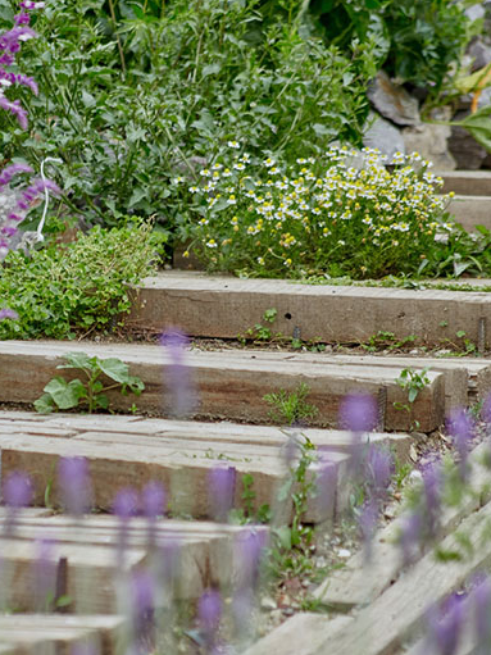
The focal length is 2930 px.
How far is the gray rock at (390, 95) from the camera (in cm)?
1215.6
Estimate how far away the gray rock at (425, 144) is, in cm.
1228.1
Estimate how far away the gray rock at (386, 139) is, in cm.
1171.1
